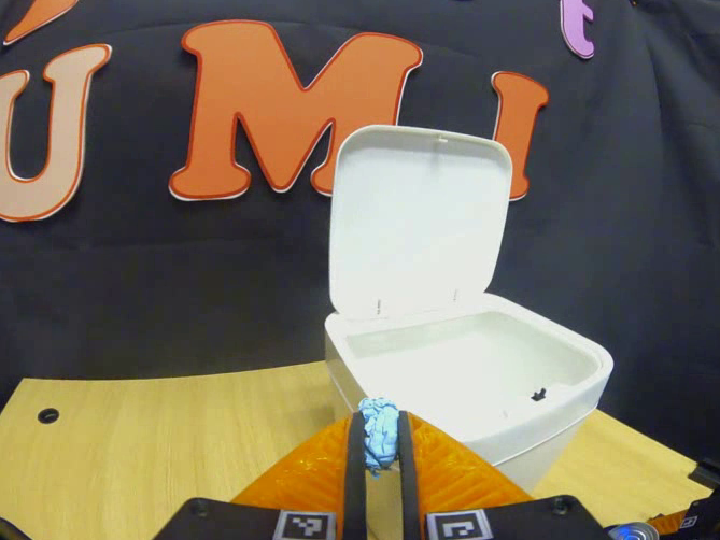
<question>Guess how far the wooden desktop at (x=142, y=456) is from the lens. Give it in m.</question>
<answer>0.387 m.</answer>
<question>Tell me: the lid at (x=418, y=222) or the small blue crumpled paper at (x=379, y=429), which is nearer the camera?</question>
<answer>The small blue crumpled paper.</answer>
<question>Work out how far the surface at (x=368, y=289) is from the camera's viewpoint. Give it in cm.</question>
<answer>34.1 cm.</answer>
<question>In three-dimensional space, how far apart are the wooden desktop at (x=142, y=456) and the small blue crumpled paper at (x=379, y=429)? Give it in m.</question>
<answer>0.507 m.</answer>
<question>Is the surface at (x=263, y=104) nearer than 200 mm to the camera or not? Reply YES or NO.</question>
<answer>NO.</answer>
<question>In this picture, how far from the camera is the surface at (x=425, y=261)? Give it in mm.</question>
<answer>353 mm.</answer>
